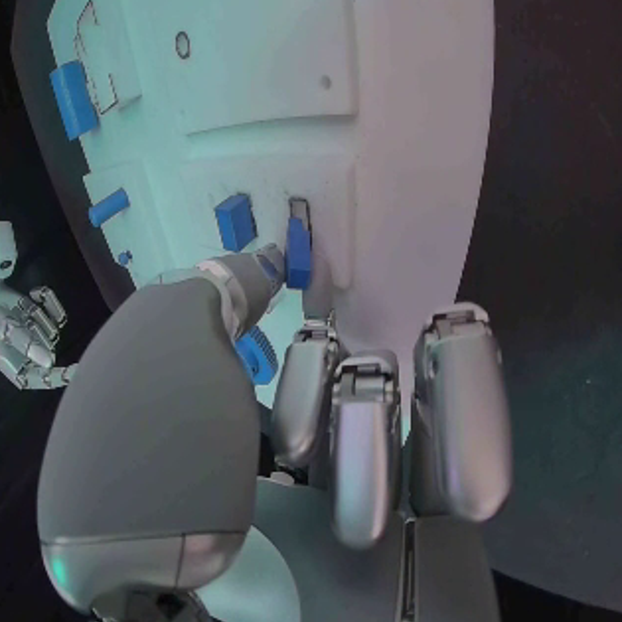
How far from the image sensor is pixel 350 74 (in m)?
0.086

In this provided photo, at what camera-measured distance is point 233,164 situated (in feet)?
0.434

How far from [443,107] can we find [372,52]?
0.095ft

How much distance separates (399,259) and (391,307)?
0.074 ft

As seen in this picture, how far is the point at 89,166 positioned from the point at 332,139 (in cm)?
31.1

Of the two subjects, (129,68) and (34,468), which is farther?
(34,468)

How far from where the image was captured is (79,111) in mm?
155

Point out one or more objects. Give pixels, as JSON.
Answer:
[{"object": "small blue peg", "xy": [297, 253]}]

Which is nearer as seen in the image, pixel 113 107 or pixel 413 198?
pixel 413 198

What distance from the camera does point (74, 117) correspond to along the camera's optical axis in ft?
0.503

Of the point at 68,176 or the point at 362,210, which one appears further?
the point at 68,176

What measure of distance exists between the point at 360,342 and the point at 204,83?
0.467ft

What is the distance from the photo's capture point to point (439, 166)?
0.091 meters

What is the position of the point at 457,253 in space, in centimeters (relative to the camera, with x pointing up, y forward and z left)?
(1.9, 10.4, -6.0)

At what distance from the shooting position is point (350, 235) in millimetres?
123

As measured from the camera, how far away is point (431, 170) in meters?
0.093

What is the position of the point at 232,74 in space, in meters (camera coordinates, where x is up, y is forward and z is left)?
(0.089, 0.104, 0.033)

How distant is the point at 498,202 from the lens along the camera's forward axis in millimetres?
86
